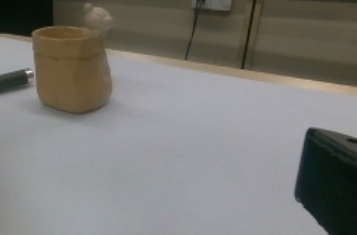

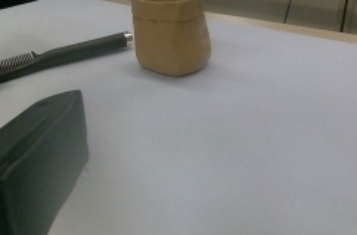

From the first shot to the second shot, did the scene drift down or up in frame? up
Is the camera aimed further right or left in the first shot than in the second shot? right
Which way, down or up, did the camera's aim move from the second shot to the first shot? up
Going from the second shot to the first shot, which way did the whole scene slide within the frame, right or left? left
